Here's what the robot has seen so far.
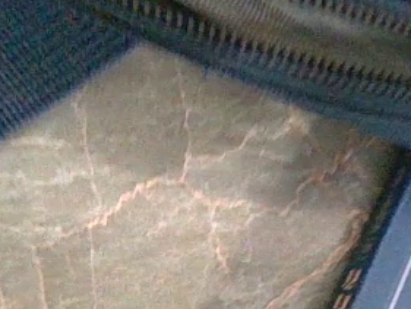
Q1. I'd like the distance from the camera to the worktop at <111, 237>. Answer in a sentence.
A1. The distance from the camera to the worktop at <111, 237> is 121 millimeters.

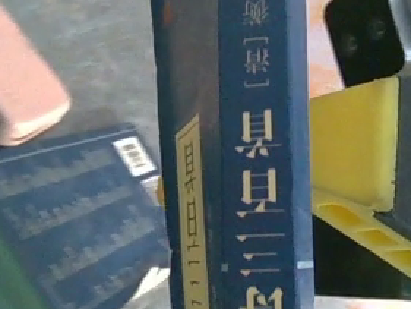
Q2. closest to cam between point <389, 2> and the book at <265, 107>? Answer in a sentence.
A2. Of point <389, 2> and the book at <265, 107>, the lower depth value goes to the book at <265, 107>.

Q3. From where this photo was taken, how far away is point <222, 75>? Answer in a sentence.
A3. Measured from the camera, point <222, 75> is 68 millimeters away.

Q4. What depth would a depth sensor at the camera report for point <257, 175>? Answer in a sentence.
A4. In this image, the depth of point <257, 175> is roughly 65 millimeters.

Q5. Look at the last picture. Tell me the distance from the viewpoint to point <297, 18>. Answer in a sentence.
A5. Seen from the camera, point <297, 18> lies at a depth of 68 millimeters.

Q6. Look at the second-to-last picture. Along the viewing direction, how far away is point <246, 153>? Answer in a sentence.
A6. From the lens, point <246, 153> is about 134 millimeters away.

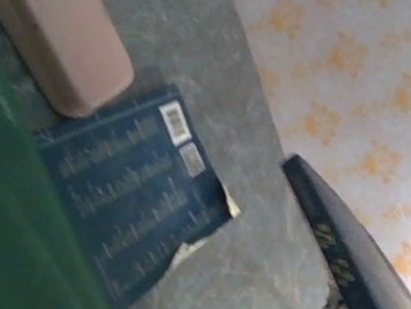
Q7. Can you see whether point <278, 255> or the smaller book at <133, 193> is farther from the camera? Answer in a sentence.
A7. From the camera's viewpoint, the farther of point <278, 255> and the smaller book at <133, 193> is point <278, 255>.

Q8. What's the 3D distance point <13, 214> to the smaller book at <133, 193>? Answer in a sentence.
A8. The 3D distance between point <13, 214> and the smaller book at <133, 193> comes to 119 millimeters.

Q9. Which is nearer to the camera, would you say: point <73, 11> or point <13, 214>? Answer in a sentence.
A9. Of point <13, 214> and point <73, 11>, the one nearer the lens is point <13, 214>.

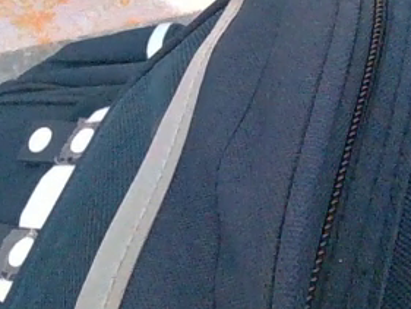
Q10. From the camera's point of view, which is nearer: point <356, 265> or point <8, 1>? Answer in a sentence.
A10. Of point <356, 265> and point <8, 1>, the shallower in depth is point <356, 265>.

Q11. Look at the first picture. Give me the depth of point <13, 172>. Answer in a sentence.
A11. Point <13, 172> is at a depth of 117 millimeters.

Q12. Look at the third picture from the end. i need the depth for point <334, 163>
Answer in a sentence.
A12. The camera is separated from point <334, 163> by 135 millimeters.

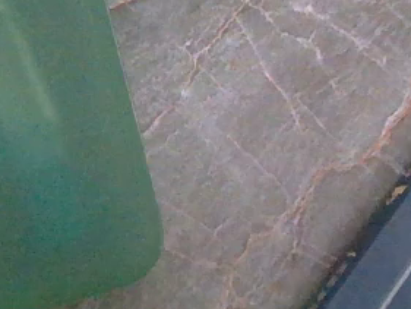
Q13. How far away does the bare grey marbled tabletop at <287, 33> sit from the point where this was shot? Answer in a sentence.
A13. The bare grey marbled tabletop at <287, 33> is at a depth of 120 millimeters.

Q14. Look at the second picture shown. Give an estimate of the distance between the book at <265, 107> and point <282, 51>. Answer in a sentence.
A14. The direct distance between the book at <265, 107> and point <282, 51> works out to 7 millimeters.

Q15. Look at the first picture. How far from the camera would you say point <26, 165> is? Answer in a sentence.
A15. Looking through the camera, point <26, 165> is about 118 millimeters away.

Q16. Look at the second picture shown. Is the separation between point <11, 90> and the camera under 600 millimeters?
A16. yes

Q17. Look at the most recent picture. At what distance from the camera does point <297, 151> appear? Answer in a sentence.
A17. Along the camera's viewing axis, point <297, 151> is 116 millimeters out.

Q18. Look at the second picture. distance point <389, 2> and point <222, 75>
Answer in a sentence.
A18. Between point <389, 2> and point <222, 75>, the distance is 167 millimeters.

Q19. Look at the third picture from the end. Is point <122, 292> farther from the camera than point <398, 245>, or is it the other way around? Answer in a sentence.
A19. Comparing how far point <122, 292> and point <398, 245> are from the camera, the farther is point <398, 245>.

